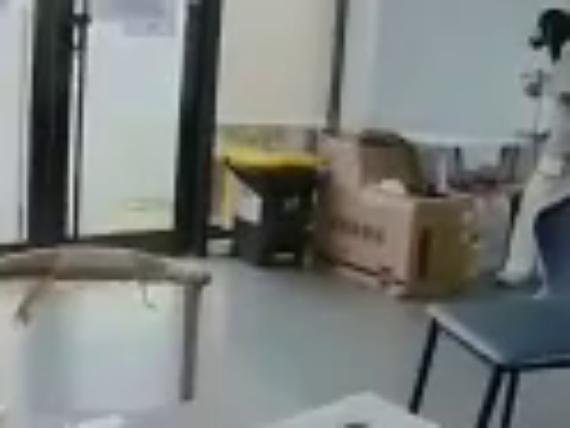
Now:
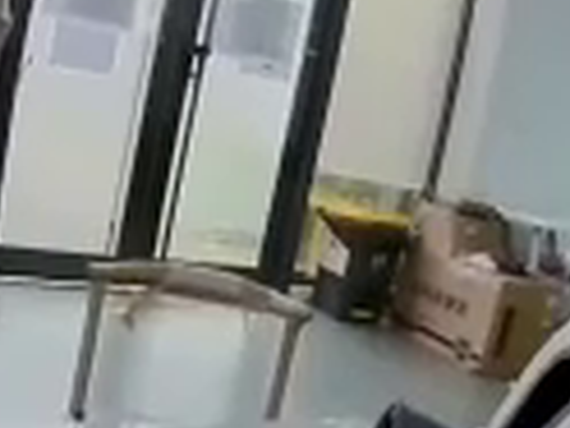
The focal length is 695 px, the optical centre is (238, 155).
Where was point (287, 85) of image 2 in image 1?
[174, 41]
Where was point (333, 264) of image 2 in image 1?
[247, 213]
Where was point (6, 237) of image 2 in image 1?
out of view
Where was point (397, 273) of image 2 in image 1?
[312, 212]
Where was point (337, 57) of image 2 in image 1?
[221, 5]
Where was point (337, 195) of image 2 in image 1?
[242, 144]
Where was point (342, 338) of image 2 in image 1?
[266, 285]
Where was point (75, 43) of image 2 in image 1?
out of view
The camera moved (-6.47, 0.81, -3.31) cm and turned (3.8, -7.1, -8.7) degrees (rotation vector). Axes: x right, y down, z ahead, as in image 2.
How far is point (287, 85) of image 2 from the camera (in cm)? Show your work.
Match in image 1: (174, 41)
Lens distortion: small
With the camera's turn undone = (174, 41) rotated by (-3.8, 7.1, 8.7) degrees = (274, 86)
Shift in x = 274 − 287 = -13 px
Pixels from centre = 274 − 238 = 36 px
Depth = (focal length × move right − pixels from centre × move ahead) ÷ shift = (695 × (-6.47) − 36 × (-3.31)) ÷ (-13) = (-4496.65 − (-119.16)) ÷ (-13) = -4377.49 ÷ (-13) = 336.7 cm
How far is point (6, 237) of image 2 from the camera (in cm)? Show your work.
Match in image 1: out of view, so can't triangulate
Estimated depth ≈ 288.6 cm
